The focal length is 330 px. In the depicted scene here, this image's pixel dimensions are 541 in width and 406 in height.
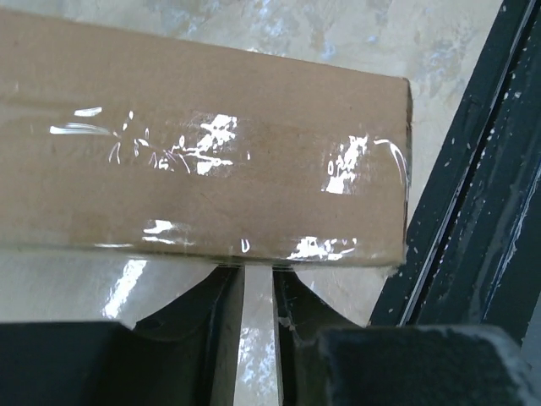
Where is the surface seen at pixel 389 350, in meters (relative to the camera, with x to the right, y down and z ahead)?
(0.011, 0.014, 0.032)

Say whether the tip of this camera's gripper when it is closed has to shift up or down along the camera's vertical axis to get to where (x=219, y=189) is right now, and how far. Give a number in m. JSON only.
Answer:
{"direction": "up", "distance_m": 0.028}

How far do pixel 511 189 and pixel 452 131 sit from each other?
8.3cm

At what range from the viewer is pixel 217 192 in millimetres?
85

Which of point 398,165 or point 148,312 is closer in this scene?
point 398,165

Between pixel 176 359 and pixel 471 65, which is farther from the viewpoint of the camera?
pixel 471 65

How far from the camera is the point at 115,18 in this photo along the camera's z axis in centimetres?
26.7

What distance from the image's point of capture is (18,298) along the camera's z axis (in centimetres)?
24.2

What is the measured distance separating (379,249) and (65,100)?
0.295 feet

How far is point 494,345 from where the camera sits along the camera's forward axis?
0.110 feet

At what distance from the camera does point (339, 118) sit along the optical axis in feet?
0.315

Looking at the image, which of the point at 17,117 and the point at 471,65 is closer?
the point at 17,117

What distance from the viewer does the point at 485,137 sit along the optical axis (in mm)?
326

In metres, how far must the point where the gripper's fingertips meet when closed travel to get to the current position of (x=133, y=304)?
0.159

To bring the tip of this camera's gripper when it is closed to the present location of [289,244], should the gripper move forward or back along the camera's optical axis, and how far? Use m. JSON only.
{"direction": "back", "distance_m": 0.065}

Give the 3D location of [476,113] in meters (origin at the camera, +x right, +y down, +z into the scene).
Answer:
(0.201, -0.092, 0.328)

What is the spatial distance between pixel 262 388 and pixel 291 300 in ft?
0.722

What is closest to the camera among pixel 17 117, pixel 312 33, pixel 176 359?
pixel 176 359

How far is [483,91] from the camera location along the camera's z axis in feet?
1.086

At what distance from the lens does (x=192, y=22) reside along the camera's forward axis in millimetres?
279

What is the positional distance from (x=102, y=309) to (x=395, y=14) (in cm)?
37.0

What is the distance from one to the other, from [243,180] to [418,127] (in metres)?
0.278

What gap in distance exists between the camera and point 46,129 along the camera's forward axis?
0.082 m

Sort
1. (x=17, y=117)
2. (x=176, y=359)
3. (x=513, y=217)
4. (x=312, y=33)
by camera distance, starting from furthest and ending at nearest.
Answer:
(x=513, y=217) → (x=312, y=33) → (x=17, y=117) → (x=176, y=359)

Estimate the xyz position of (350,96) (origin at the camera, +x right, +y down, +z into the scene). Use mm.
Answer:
(22, -33, 99)

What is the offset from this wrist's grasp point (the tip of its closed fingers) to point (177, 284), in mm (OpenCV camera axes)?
(-70, 39, 115)

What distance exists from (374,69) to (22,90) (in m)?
0.293
